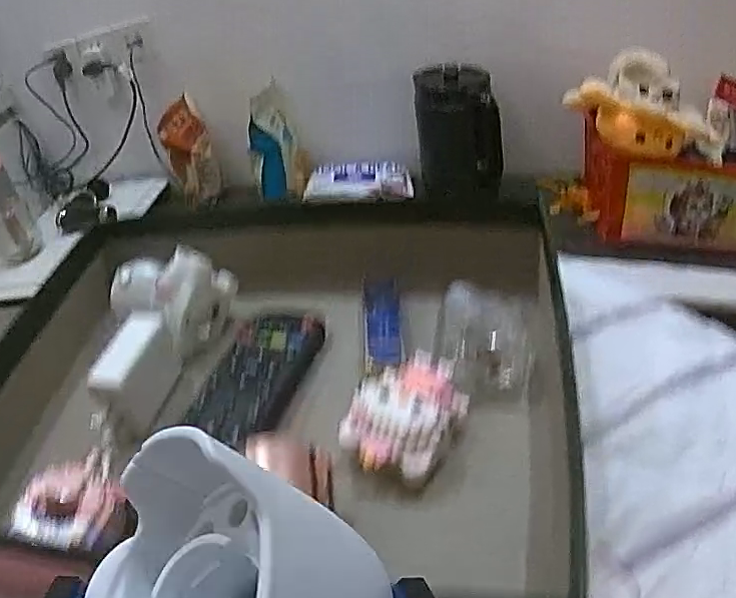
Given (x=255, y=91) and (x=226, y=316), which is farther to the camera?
(x=255, y=91)

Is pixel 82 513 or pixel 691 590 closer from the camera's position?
pixel 691 590

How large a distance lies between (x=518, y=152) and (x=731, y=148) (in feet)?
1.35

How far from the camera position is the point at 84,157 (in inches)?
48.37

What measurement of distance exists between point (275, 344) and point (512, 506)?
0.15 metres

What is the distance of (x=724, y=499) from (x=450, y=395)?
0.448ft

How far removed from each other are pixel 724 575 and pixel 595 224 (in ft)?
2.85

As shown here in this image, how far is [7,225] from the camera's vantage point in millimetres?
1021

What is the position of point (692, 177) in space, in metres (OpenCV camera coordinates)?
(0.513, -0.212, 0.868)

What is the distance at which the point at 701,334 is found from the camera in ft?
1.04

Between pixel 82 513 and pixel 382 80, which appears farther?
pixel 382 80

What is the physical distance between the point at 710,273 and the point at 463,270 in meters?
0.73

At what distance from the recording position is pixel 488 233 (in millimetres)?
345

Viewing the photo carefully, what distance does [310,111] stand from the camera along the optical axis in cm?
114.6

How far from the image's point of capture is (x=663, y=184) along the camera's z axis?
2.902 ft

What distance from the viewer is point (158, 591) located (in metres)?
0.09

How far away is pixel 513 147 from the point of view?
3.745ft

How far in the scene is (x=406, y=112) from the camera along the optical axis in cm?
112.8

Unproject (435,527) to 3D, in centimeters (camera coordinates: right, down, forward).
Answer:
(2.9, 9.0, 23.7)

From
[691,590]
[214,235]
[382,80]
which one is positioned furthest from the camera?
[382,80]

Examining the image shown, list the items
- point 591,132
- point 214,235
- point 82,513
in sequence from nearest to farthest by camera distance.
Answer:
point 82,513, point 214,235, point 591,132

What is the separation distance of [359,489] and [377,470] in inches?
0.48

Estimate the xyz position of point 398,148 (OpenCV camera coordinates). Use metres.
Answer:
(0.065, -0.290, 1.172)
